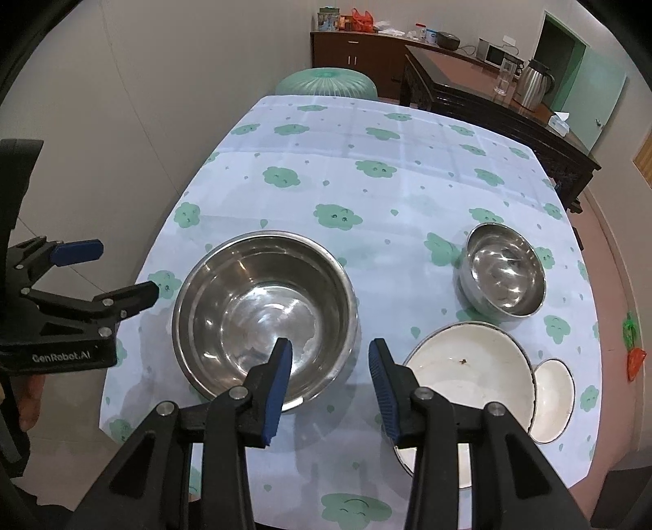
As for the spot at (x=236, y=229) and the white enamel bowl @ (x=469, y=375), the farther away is the spot at (x=236, y=229).
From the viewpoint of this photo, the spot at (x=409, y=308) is 28.2 centimeters away.
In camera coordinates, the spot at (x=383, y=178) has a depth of 37.7 centimeters.
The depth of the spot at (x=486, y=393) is 23.0 centimeters.
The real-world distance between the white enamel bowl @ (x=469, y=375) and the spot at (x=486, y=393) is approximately 3.4 centimeters.
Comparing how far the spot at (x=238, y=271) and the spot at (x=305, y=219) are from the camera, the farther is the spot at (x=305, y=219).
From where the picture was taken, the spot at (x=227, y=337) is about 26.1 centimeters away.
